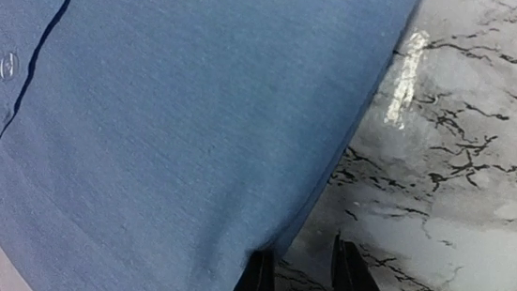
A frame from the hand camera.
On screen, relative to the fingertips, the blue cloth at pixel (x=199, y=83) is higher.
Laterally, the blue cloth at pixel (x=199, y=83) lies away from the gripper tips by 3.5 cm to the left.
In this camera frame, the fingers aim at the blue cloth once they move up.
